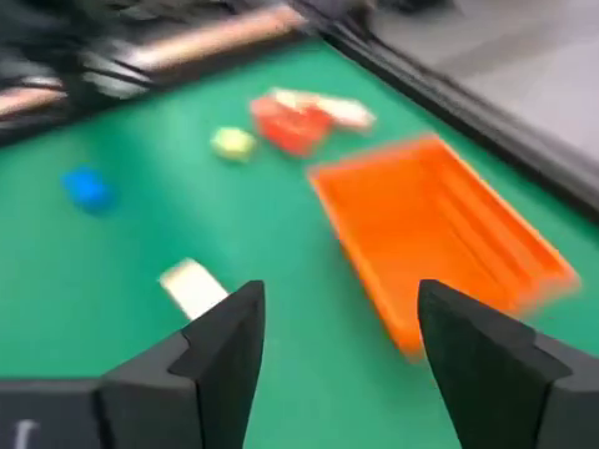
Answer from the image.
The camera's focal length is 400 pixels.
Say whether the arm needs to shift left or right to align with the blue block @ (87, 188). left
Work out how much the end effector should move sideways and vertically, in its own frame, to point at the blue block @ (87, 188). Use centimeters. 22.1 to the left, then 4.8 down
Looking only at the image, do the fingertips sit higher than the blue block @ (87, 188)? no
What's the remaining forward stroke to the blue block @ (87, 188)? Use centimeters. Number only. 28.9
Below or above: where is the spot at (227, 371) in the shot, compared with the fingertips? below
